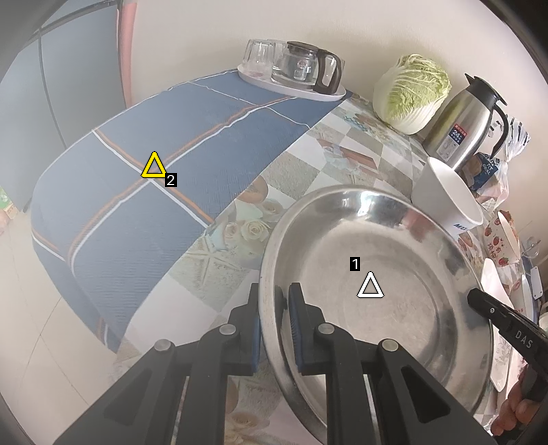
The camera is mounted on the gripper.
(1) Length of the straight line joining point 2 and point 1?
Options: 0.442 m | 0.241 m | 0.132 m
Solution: 0.241 m
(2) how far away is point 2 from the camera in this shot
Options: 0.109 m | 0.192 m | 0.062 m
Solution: 0.192 m
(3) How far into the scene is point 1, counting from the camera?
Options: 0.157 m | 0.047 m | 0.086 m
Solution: 0.157 m
